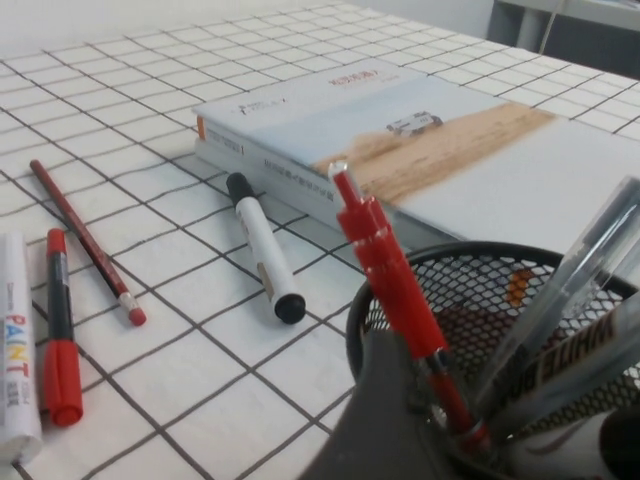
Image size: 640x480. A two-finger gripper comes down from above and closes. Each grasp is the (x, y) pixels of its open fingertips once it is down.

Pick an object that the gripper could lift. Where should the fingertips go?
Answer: [[226, 247], [289, 240]]

